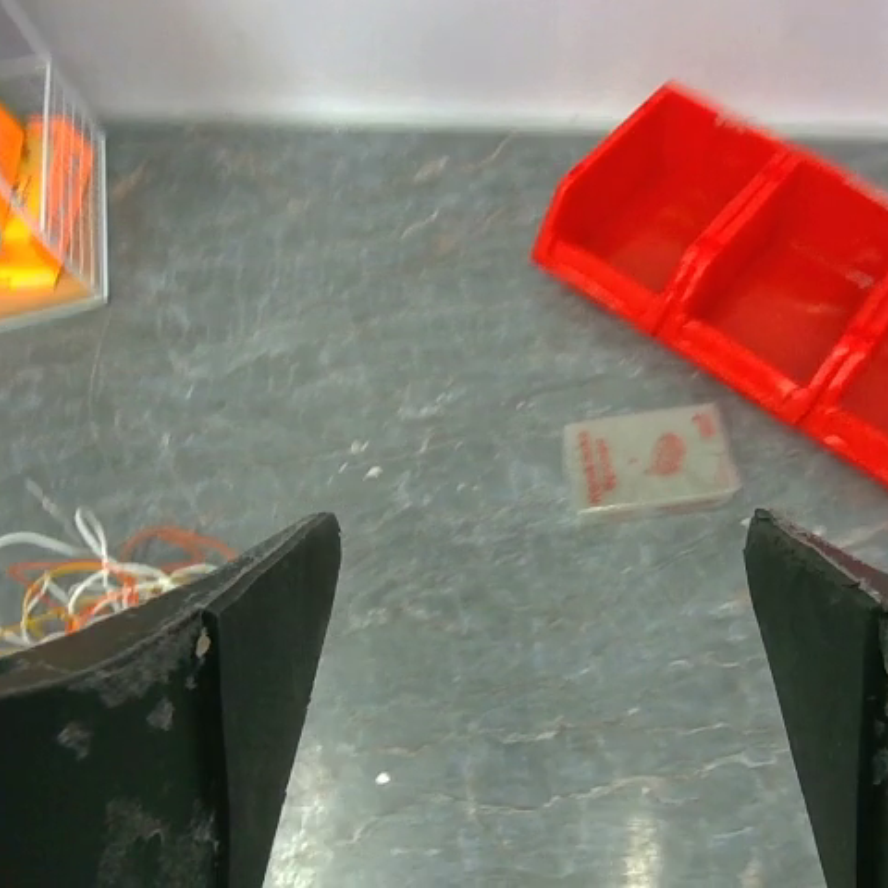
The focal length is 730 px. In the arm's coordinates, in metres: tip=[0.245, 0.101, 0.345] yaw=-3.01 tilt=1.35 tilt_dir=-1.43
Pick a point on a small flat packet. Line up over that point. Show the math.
Small flat packet: at (650, 461)
Going straight down, the gripper lands at: (562, 718)
Gap right in the picture ≈ 0.063 m
Gap up in the picture ≈ 0.161 m
Picture right, in the arm's axes = (cos(yaw), sin(yaw)) = (cos(-3.01), sin(-3.01)) = (-0.991, -0.131)
Picture up, in the arm's axes = (-sin(yaw), cos(yaw)) = (0.131, -0.991)
Move = gap right × picture right + gap up × picture up = 0.063 × (-0.991, -0.131) + 0.161 × (0.131, -0.991) = (-0.041, -0.168) m
New position = tip + move = (0.245, 0.101) + (-0.041, -0.168) = (0.204, -0.067) m
Length of the move = √((-0.041)² + (-0.168)²) = 0.173 m
Lined up to begin with (within 0.02 m)? 0.173 ≥ 0.02, so no
